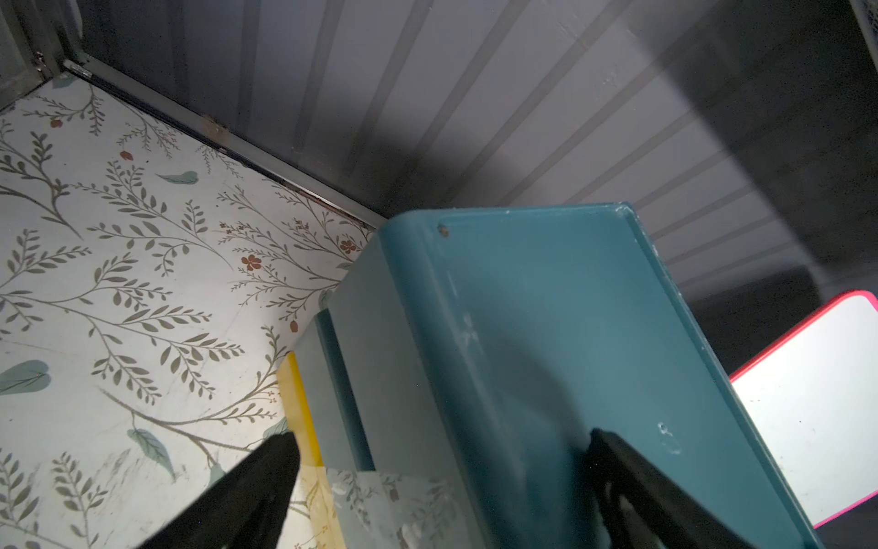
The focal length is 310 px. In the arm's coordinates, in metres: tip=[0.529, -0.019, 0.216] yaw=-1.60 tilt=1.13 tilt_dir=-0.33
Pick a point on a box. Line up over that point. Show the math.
Box: at (547, 309)
Going straight down, the gripper lands at: (438, 447)
Gap right in the picture ~ 0.029 m
Gap up in the picture ~ 0.040 m
Picture right, in the arm's axes = (cos(yaw), sin(yaw)) = (cos(-1.60), sin(-1.60)) = (-0.029, -1.000)
Picture up, in the arm's axes = (-sin(yaw), cos(yaw)) = (1.000, -0.029)
Move = gap right * picture right + gap up * picture up = 0.029 * (-0.029, -1.000) + 0.040 * (1.000, -0.029) = (0.039, -0.030) m
Goal = tip + move = (0.529, -0.019) + (0.039, -0.030) = (0.568, -0.049) m
Distance to move = sqrt(0.039**2 + (-0.030)**2) = 0.049 m
Lined up before the move (within 0.02 m)? 0.049 >= 0.02, so no
